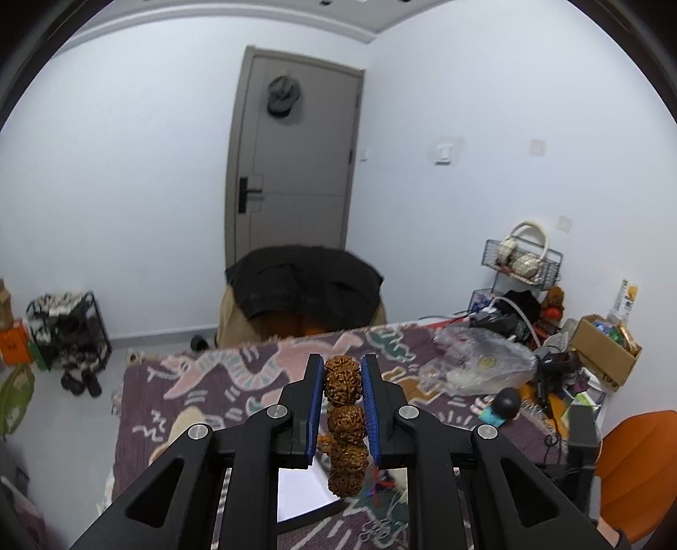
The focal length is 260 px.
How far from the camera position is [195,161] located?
1239 mm

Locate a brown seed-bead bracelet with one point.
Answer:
(345, 418)

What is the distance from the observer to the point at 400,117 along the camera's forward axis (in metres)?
1.232

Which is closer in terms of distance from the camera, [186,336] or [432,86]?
[432,86]

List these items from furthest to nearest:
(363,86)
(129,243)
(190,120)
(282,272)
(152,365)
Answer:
(363,86) > (129,243) > (190,120) > (282,272) > (152,365)

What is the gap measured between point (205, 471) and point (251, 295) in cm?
66.3

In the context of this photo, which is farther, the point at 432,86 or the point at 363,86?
the point at 363,86

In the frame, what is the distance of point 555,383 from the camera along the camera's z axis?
48.3cm

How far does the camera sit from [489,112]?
759 mm

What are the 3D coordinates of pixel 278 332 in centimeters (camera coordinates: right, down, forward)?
(-18.9, 11.4, 76.5)

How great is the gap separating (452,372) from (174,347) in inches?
70.34

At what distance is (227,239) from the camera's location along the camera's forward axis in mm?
1536

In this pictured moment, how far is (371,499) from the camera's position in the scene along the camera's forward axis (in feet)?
0.927

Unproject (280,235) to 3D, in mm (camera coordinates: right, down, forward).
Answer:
(-411, -403, 1705)

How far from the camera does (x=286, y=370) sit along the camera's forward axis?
52.7 centimetres

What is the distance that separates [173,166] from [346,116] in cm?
119.9

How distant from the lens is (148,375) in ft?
1.343

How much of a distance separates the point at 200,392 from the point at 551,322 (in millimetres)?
986
